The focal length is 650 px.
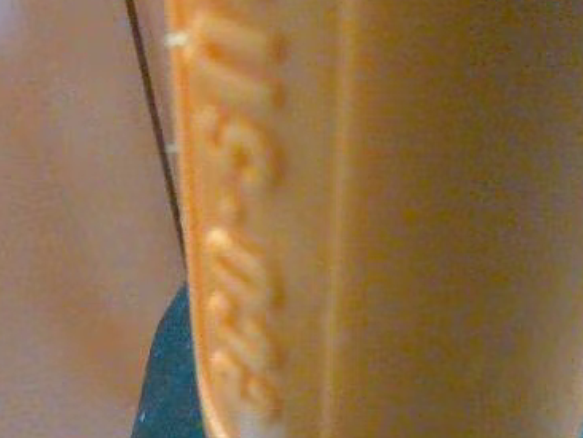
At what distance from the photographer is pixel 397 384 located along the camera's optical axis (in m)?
0.057

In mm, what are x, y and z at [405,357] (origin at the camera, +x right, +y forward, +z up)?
(9, 56, -11)

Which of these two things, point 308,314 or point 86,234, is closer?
point 308,314

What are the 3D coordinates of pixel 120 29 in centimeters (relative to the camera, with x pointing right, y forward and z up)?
(-13.1, 48.0, 14.5)

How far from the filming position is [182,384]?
7.5 centimetres

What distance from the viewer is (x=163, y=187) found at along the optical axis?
570 mm

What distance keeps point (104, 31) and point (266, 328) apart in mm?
463

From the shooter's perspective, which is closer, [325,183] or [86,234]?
[325,183]

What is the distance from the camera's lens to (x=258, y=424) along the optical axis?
0.067 metres

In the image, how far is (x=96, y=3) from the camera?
462mm

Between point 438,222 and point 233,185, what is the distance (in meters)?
0.018

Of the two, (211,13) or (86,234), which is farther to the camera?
(86,234)

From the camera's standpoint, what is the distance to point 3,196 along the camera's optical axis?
0.502m

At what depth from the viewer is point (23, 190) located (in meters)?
0.506

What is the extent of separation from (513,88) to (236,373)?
4.0 centimetres

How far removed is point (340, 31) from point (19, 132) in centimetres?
49.1

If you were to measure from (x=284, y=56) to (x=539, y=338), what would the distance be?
31mm

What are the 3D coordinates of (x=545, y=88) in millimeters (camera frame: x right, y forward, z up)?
(17, 42, 9)

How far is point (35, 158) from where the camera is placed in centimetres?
49.9

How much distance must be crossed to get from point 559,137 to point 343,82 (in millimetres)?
15

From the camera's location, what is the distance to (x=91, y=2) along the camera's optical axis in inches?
18.12
